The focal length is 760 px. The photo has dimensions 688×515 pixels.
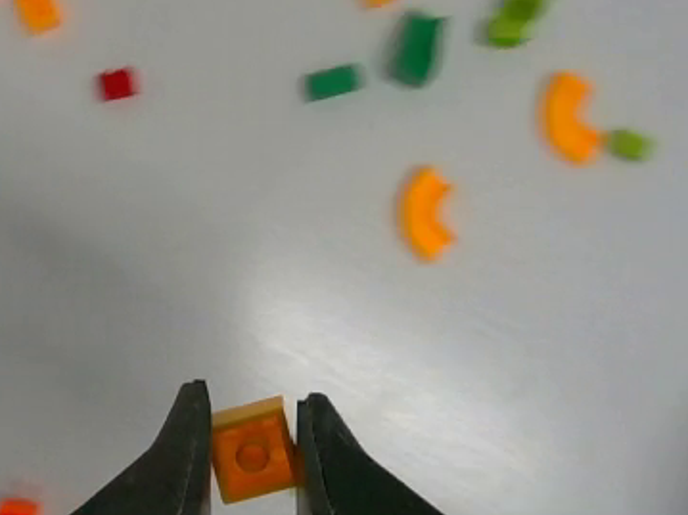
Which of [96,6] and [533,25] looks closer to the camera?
[96,6]

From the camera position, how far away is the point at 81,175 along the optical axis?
1.040 feet

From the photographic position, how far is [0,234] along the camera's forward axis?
12.19 inches

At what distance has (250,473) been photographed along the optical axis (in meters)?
0.13

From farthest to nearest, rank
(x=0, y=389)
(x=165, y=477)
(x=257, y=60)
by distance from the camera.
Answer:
(x=257, y=60) > (x=0, y=389) > (x=165, y=477)

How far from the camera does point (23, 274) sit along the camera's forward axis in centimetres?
31.0

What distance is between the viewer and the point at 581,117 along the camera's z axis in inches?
14.11

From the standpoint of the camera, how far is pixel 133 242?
1.048ft

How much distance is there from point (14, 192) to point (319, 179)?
0.432 ft

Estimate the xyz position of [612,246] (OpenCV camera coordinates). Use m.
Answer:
(0.122, -0.005, 0.358)

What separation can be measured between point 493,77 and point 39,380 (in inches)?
9.50

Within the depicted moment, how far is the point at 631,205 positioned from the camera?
14.20 inches

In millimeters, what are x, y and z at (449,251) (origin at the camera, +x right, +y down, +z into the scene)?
(46, -2, 344)

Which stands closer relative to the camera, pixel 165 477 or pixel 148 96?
pixel 165 477

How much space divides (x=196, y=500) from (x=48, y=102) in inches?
10.73

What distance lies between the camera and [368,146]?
34.0 cm

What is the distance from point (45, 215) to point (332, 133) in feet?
0.43

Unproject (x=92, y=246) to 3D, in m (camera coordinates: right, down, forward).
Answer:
(-0.108, -0.005, 0.316)

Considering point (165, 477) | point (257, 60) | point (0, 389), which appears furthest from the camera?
point (257, 60)

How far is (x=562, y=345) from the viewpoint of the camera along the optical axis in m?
0.35

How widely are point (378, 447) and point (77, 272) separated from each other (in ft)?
0.50

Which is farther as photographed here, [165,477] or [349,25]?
[349,25]

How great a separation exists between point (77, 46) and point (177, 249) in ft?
0.32
